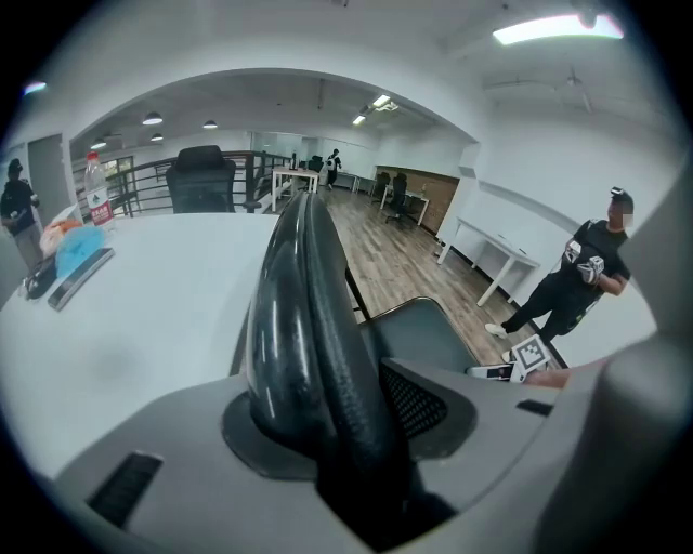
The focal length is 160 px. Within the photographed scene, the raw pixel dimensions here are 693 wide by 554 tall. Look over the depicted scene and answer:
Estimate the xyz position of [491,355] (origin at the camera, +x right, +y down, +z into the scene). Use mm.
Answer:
(1248, 679, 1113)

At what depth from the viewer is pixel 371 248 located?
7.410ft

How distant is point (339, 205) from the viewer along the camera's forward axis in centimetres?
403.7

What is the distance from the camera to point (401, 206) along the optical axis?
3.343 meters

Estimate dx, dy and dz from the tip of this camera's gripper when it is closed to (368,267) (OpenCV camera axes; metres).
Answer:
(0.192, -0.185, 1.707)

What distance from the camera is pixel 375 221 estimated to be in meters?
3.460

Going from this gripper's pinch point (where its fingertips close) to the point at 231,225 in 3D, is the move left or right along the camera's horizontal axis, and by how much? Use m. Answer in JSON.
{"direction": "left", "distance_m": 0.298}

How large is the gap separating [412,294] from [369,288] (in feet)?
1.455

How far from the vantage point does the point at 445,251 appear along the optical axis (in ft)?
7.376

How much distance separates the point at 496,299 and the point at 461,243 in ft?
4.497

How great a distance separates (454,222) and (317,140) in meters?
5.714

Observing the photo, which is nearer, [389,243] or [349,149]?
[389,243]

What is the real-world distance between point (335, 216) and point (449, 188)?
2.661 metres

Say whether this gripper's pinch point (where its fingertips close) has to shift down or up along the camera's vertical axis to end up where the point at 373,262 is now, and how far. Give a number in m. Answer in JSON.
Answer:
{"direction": "up", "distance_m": 0.259}

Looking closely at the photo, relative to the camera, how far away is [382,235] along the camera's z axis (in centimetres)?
280.6

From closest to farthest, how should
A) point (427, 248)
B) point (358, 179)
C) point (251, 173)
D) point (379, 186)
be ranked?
point (251, 173), point (427, 248), point (379, 186), point (358, 179)

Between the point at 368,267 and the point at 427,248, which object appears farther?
the point at 427,248

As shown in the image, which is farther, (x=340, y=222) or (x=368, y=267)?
(x=340, y=222)

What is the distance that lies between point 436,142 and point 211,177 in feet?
15.523

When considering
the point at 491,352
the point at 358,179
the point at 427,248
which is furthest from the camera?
the point at 358,179

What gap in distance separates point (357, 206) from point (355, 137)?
11.072 ft

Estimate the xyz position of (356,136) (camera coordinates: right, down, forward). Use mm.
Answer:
(224, -5402, 5015)

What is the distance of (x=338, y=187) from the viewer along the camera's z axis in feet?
19.812

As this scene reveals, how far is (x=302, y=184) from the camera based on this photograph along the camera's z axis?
4.728m

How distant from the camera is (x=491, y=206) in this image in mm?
2200

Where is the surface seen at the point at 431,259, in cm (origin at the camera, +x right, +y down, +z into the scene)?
(129.0, -32.7, 245.1)

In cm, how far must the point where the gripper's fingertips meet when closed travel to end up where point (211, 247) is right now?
33.6
